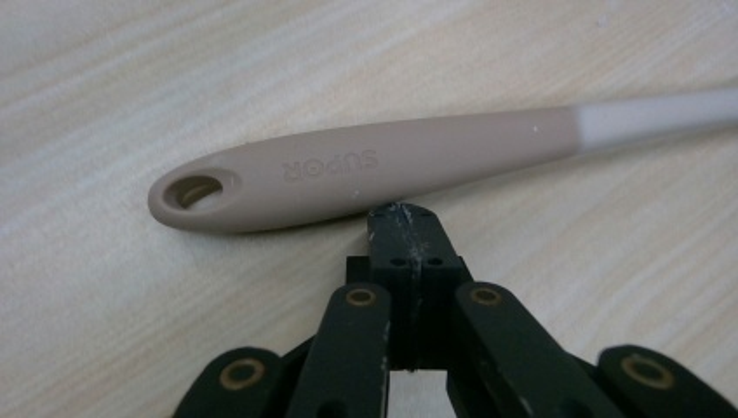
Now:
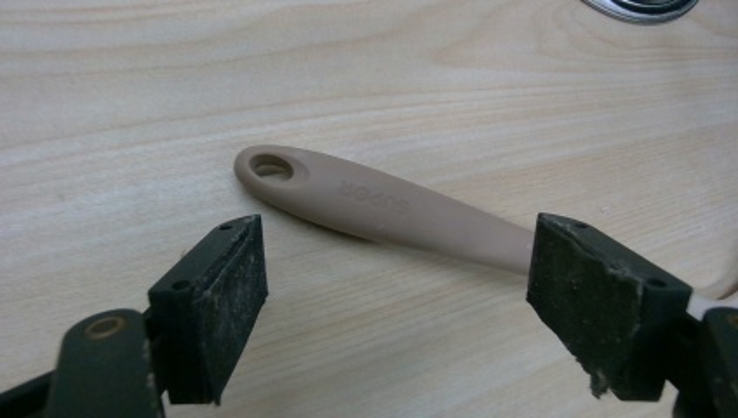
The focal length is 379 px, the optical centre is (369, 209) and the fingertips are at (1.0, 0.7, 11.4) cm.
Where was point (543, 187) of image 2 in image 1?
[515, 18]
